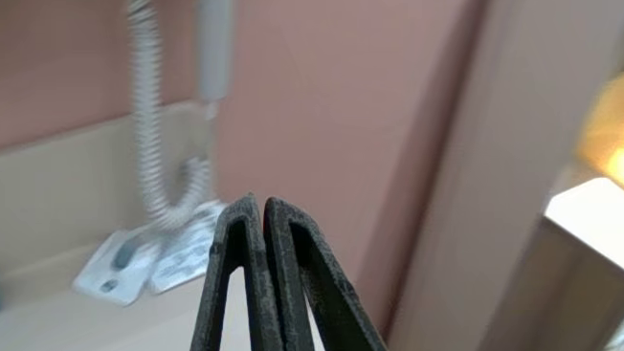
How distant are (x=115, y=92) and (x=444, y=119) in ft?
1.647

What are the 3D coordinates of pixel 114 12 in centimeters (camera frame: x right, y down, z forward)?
(-17.2, -14.1, 52.7)

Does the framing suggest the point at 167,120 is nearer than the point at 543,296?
Yes

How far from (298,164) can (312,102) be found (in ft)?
0.277

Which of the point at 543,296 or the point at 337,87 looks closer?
the point at 337,87

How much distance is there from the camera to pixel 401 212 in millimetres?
982

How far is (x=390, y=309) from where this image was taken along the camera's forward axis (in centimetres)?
114.5

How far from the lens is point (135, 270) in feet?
1.918

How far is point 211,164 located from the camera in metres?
0.650

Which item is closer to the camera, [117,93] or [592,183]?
[117,93]

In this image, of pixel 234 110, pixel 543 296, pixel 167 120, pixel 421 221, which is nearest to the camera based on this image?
pixel 167 120

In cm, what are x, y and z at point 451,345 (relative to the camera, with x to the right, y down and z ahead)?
(23.1, 28.7, 104.3)

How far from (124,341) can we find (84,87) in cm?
23.4

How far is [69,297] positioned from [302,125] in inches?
13.43

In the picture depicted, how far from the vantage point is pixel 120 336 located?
52.9 centimetres

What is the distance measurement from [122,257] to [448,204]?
0.524 metres

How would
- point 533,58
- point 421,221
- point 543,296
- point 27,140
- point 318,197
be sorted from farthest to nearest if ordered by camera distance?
1. point 543,296
2. point 421,221
3. point 318,197
4. point 533,58
5. point 27,140

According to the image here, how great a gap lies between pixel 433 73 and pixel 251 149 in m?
0.273

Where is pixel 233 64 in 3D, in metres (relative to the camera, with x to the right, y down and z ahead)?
(-0.083, -0.113, 0.637)

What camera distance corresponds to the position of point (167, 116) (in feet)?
1.979

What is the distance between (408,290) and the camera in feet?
3.580

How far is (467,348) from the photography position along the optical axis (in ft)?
3.331

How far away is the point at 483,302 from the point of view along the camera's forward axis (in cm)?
95.0
